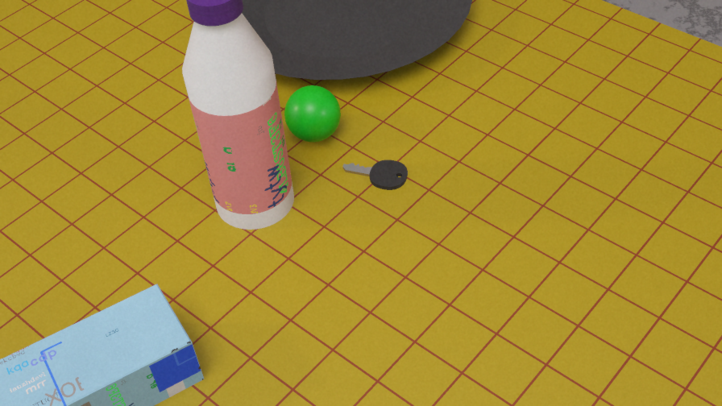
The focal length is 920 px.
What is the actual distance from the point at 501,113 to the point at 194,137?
225 mm

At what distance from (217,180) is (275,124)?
56 mm

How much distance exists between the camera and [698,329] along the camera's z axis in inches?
21.06

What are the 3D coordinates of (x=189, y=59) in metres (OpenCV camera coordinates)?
(-0.097, -0.082, 0.523)

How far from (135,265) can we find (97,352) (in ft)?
0.329

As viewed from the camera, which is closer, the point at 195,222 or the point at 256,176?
the point at 256,176

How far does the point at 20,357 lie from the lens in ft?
1.642

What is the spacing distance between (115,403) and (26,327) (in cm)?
10.0

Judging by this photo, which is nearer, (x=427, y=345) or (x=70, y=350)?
(x=70, y=350)

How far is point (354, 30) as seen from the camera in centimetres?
74.2

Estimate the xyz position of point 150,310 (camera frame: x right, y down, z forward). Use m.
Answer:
(-0.118, 0.060, 0.517)

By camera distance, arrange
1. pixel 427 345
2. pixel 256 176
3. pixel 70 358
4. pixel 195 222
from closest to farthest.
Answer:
pixel 70 358 < pixel 427 345 < pixel 256 176 < pixel 195 222

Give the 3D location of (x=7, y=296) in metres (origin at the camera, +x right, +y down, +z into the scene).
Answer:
(-0.223, 0.059, 0.580)

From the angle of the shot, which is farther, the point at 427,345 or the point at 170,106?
the point at 170,106

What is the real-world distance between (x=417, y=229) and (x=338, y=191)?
64 mm

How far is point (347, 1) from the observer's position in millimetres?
769

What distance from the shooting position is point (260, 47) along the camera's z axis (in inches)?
20.77

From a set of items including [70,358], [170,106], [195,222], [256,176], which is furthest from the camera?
[170,106]

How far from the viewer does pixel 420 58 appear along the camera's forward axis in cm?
68.6

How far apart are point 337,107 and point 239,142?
11.3 cm

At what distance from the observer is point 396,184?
0.623 meters

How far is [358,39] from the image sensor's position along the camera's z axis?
73.3 cm

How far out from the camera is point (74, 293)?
1.898ft
